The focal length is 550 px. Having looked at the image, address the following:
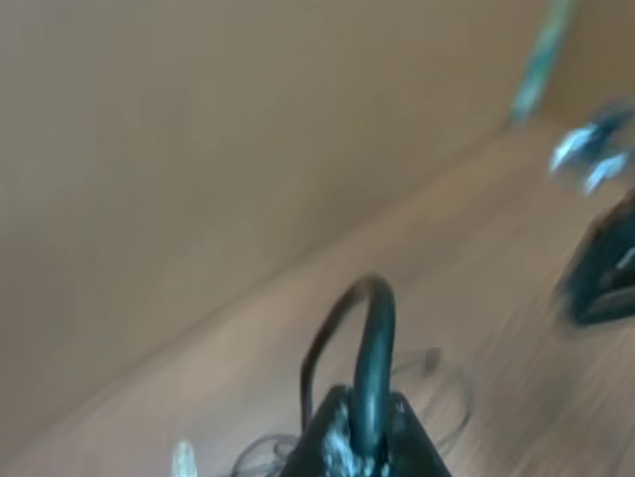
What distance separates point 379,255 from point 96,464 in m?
0.410

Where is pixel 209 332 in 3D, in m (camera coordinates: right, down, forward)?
(-0.126, 0.111, 0.670)

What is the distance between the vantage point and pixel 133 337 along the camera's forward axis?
0.634 metres

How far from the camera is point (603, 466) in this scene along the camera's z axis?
1.860ft

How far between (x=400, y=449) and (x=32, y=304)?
518 mm

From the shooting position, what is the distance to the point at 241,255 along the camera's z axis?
684 millimetres

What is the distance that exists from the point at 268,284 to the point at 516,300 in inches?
12.91

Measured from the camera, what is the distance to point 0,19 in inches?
14.10

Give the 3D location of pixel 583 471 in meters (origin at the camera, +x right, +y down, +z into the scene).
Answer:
(0.284, 0.248, 0.563)

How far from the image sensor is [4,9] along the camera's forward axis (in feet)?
1.164

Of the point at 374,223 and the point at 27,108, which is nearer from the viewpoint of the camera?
the point at 27,108

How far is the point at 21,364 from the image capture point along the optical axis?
21.51 inches

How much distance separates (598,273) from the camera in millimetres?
328

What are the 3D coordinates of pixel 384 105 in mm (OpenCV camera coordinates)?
(89, -175, 710)

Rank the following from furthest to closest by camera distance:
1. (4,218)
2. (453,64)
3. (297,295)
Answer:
(453,64) → (297,295) → (4,218)

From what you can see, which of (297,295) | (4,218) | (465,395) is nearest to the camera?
(4,218)

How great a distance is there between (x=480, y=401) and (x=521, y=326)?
0.416 feet

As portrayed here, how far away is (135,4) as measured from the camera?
1.340 ft

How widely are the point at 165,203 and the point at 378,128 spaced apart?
1.029ft

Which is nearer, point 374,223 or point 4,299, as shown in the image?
point 4,299

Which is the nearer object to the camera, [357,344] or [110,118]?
[110,118]

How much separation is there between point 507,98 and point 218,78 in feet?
2.106

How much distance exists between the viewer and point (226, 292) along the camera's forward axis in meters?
0.704
